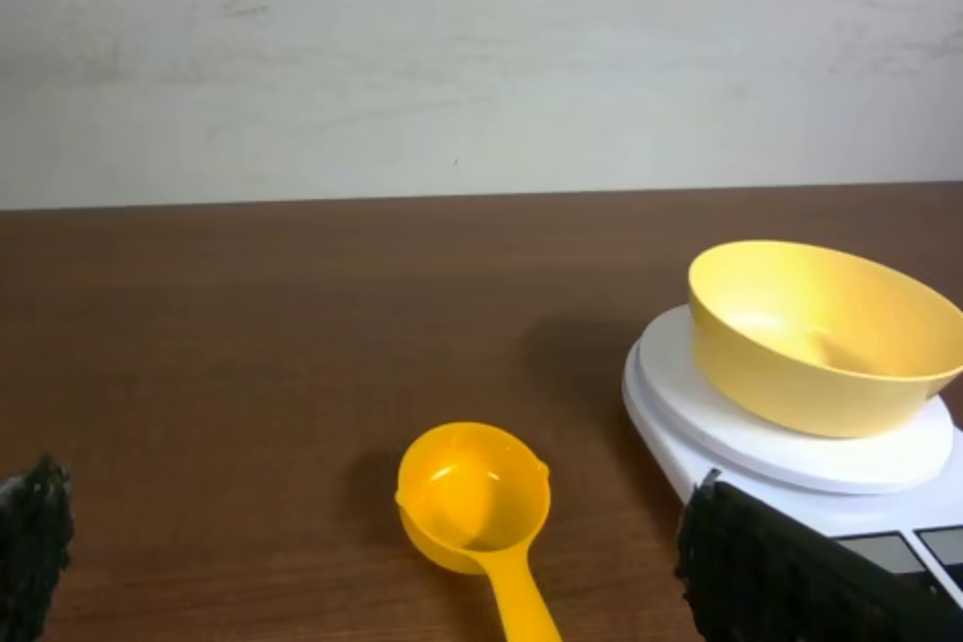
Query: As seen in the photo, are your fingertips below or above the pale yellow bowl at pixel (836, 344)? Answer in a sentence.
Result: The fingertips appear below the pale yellow bowl at pixel (836, 344) in the photo.
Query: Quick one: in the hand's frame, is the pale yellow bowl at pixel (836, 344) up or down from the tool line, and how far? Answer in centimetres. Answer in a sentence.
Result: The gripper's vertical error to the pale yellow bowl at pixel (836, 344), expressed in its own frame, is 11.6 cm down.
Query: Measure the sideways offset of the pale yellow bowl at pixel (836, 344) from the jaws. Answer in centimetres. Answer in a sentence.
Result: Laterally, the pale yellow bowl at pixel (836, 344) lies away from the gripper tips by 24.4 cm to the right.
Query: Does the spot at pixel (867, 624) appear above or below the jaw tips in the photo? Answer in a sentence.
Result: The spot at pixel (867, 624) appears below the jaw tips in the photo.
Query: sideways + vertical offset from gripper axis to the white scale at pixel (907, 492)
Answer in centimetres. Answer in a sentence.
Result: Aligning the claw with the white scale at pixel (907, 492) in the end effector's frame takes 23.1 cm to the right and 14.1 cm down.
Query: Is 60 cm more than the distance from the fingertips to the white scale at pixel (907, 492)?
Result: yep
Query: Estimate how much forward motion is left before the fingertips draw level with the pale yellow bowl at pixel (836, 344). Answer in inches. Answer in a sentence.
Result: The forward distance from the fingertips along the gripper's pointing direction to the pale yellow bowl at pixel (836, 344) is 9.1 in.
